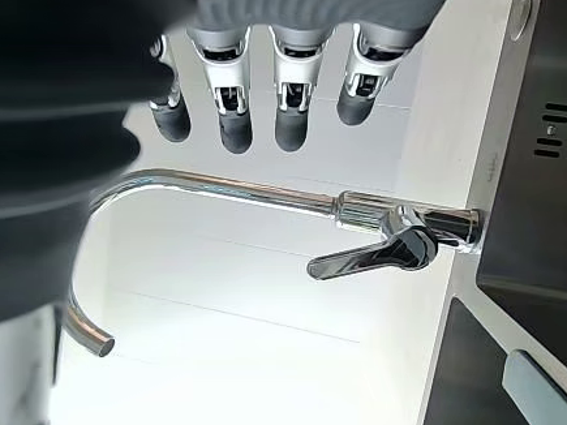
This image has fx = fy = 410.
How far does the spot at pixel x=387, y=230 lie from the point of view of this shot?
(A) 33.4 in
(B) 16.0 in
B
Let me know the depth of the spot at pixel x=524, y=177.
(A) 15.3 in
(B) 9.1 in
A
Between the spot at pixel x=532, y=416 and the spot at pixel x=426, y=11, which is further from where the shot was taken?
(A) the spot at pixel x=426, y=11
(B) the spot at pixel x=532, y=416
B
